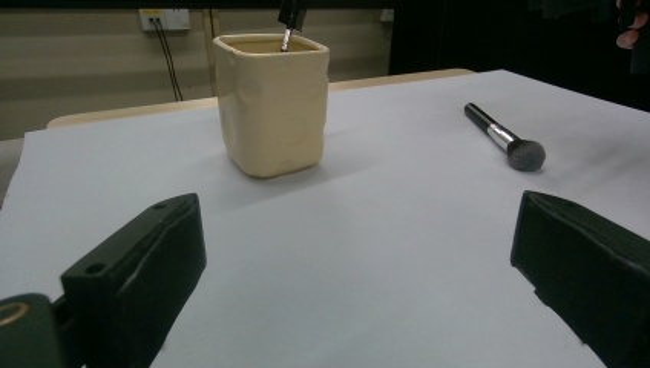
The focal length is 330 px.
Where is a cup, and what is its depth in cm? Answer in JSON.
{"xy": [272, 82], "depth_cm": 25.0}
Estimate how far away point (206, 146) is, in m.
0.35
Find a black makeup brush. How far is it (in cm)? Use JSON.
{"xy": [526, 155], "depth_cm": 33.5}
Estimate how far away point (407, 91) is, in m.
0.54
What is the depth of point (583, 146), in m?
0.41
